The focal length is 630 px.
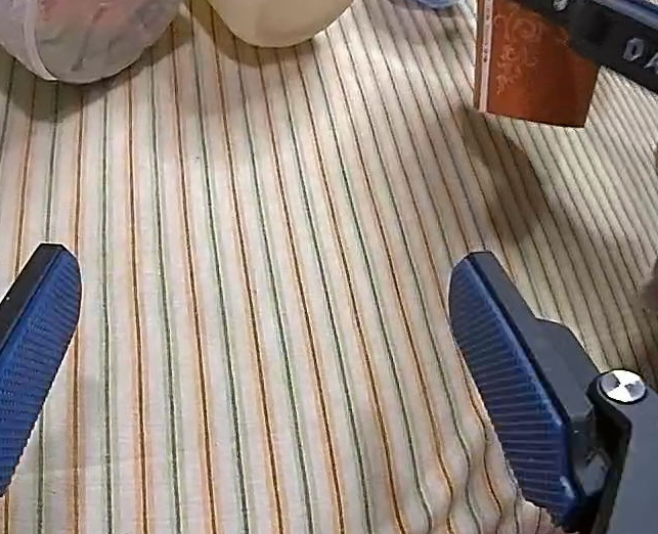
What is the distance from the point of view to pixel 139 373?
0.589 feet

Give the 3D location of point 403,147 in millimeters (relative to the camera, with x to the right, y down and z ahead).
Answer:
(32, -50, 264)

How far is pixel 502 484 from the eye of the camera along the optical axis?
205 mm

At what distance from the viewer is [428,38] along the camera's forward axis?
0.311 metres

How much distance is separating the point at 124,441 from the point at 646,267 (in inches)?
9.72

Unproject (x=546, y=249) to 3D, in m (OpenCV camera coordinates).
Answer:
(0.096, -0.004, 0.267)

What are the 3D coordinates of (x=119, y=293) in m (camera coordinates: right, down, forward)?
(-0.064, 0.010, 0.189)

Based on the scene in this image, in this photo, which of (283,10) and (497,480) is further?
(283,10)

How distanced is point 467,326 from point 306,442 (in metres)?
0.092

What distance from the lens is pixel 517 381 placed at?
9.3 cm

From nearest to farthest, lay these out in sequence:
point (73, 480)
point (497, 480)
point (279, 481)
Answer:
point (73, 480) < point (279, 481) < point (497, 480)

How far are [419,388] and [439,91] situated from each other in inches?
5.90

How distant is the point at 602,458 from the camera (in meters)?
0.077

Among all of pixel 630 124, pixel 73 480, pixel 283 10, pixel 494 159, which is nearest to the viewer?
pixel 73 480

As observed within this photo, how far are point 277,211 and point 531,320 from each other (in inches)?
5.51

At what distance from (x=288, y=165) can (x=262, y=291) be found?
0.055 m

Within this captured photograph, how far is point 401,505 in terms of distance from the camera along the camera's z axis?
7.49 inches

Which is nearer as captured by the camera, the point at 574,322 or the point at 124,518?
the point at 124,518

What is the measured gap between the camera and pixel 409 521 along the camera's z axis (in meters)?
0.187

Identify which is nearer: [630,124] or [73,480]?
[73,480]

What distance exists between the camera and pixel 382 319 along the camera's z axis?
0.221 meters

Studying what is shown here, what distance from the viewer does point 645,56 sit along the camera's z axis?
15.8 cm

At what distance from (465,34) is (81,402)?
27.2 cm
